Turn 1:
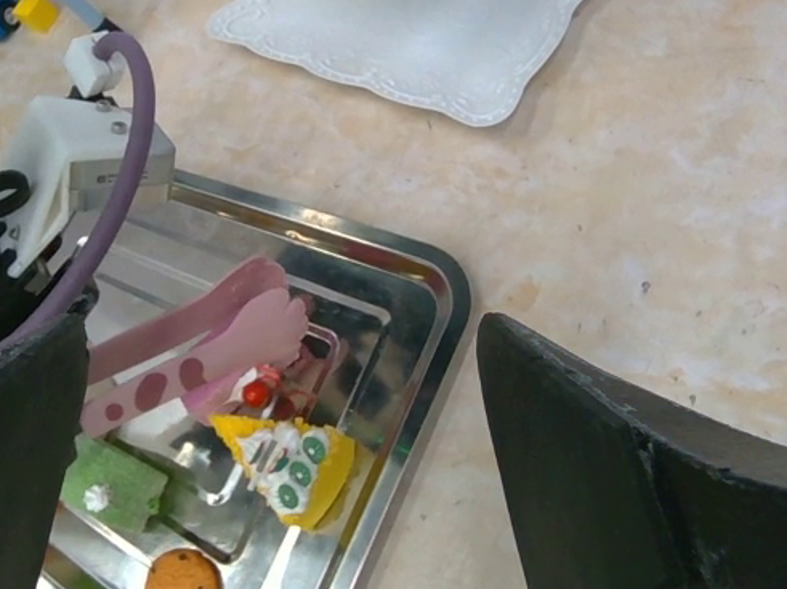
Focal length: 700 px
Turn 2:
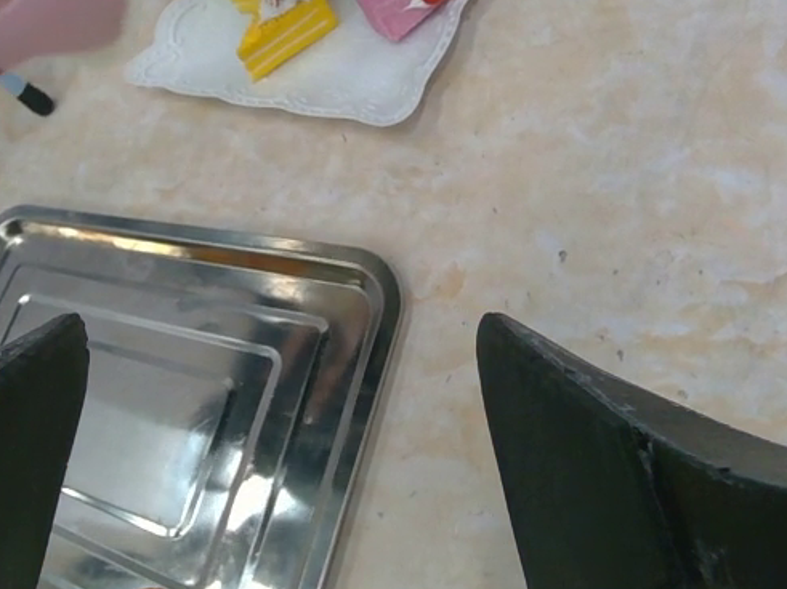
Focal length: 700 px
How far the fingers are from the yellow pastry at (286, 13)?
0.358 meters
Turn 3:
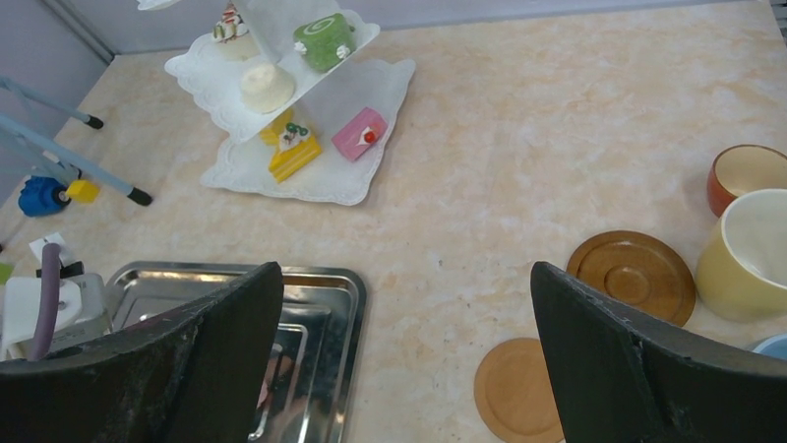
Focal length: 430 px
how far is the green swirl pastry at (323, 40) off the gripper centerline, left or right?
0.089 meters to the left
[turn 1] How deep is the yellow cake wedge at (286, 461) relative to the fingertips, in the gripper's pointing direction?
0.046 meters
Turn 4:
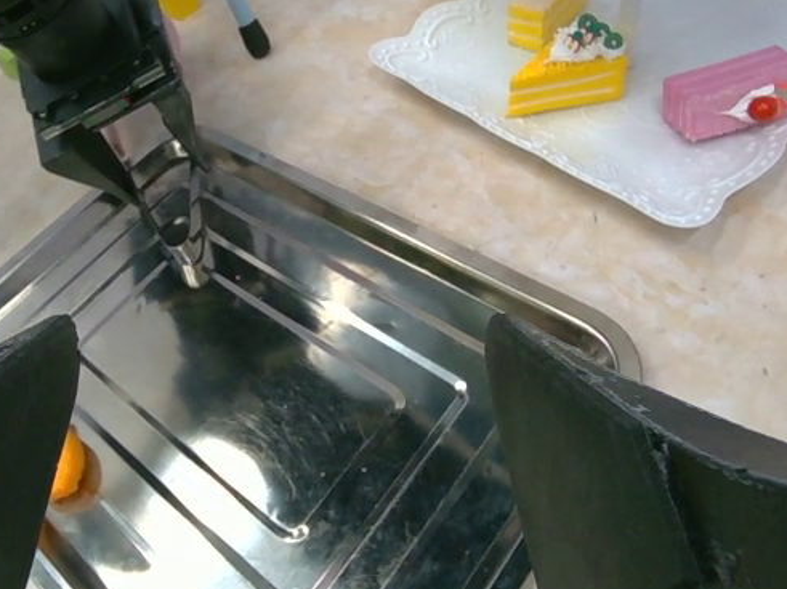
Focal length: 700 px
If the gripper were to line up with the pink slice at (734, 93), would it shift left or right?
right
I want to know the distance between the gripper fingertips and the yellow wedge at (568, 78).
0.337 meters
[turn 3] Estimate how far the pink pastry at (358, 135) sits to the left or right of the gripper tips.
0.068 meters to the left
